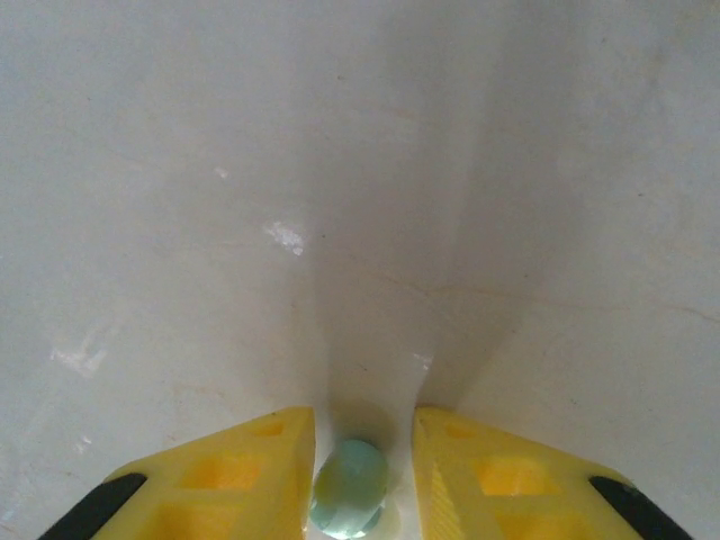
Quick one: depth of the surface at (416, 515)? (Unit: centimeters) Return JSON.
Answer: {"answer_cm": 10.0}
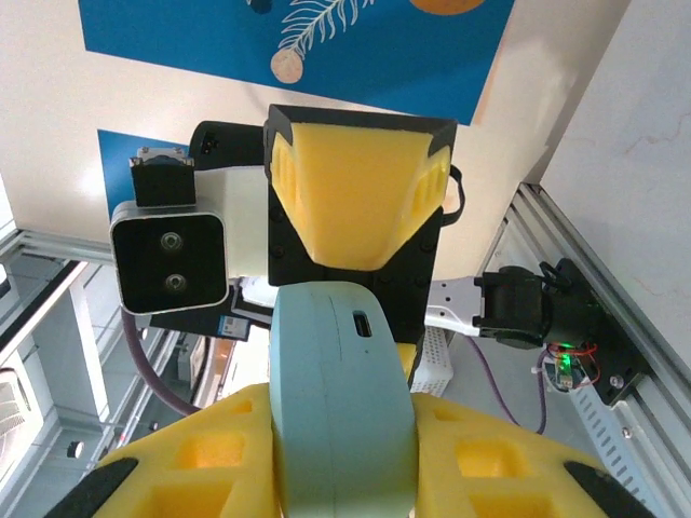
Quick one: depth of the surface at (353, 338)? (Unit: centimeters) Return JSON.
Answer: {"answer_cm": 8.4}
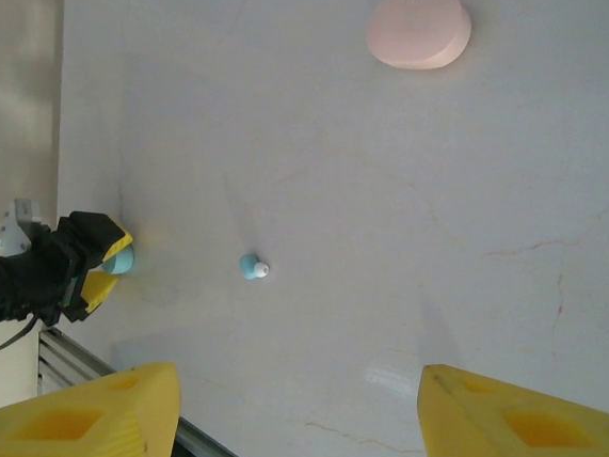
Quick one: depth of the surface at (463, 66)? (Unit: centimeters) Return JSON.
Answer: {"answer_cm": 24.6}
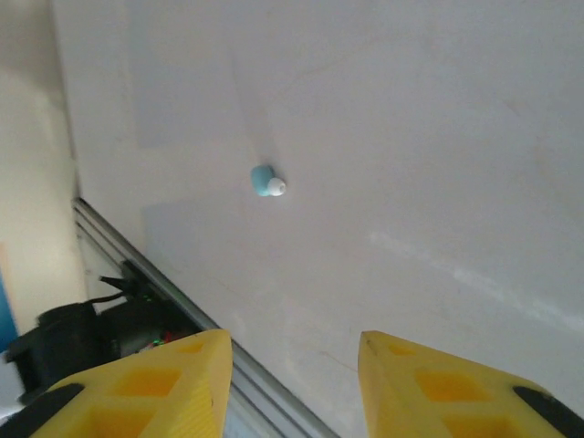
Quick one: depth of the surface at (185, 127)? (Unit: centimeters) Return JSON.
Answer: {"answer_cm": 31.5}
